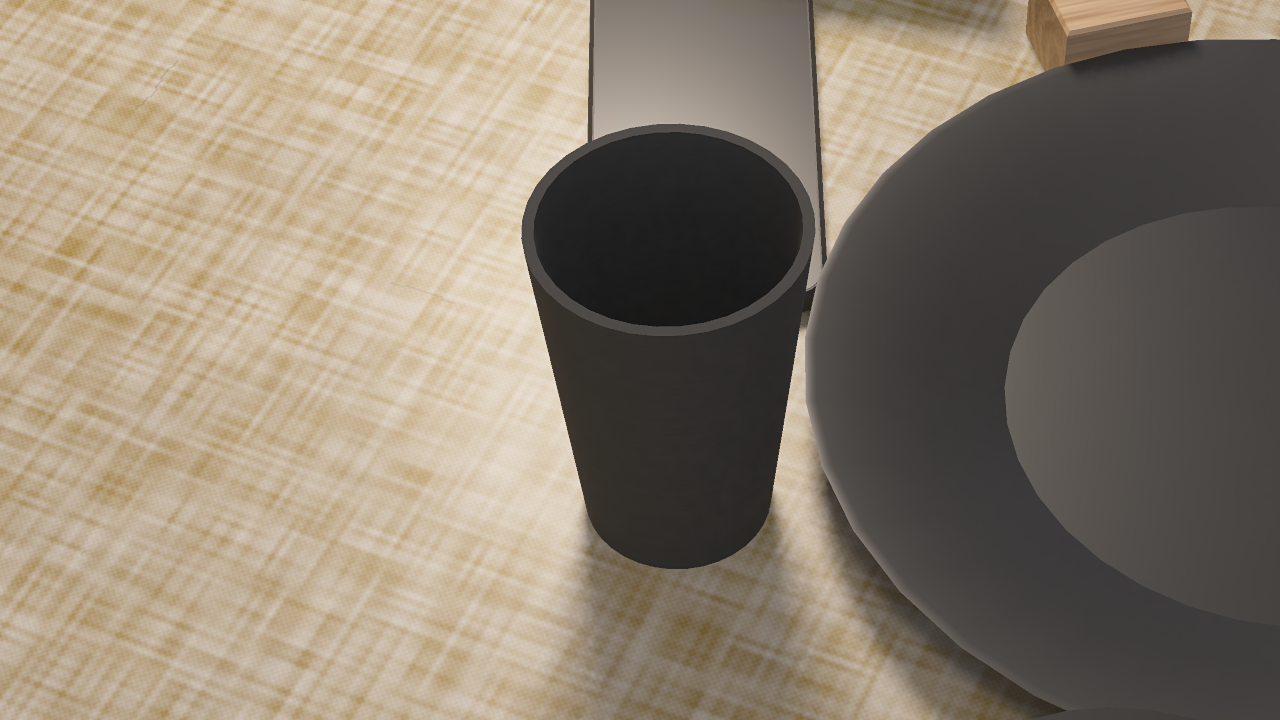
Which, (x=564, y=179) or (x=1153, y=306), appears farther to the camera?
(x=1153, y=306)

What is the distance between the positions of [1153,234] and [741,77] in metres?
0.13

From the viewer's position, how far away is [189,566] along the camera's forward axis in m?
0.80

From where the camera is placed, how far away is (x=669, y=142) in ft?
2.47

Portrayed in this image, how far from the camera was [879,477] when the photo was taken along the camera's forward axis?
788mm

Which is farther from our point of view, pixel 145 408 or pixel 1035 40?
pixel 1035 40

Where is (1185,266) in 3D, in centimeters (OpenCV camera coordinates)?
(15.6, -2.7, 85.1)

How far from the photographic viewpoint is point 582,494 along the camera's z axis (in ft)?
2.65

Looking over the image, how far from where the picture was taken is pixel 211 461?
0.82 m

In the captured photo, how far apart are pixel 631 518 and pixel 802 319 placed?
10.2 cm

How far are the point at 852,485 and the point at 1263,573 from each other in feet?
0.36

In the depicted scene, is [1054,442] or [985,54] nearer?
[1054,442]

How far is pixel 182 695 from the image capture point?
769 millimetres

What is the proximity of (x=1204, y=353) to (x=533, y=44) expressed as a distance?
0.771 ft

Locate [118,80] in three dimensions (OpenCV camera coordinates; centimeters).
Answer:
(-16.1, -8.7, 92.3)

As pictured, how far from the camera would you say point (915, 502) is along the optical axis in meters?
0.79

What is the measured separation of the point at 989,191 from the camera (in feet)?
2.82

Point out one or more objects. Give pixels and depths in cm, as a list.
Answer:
- cup (672, 390): 72.3 cm
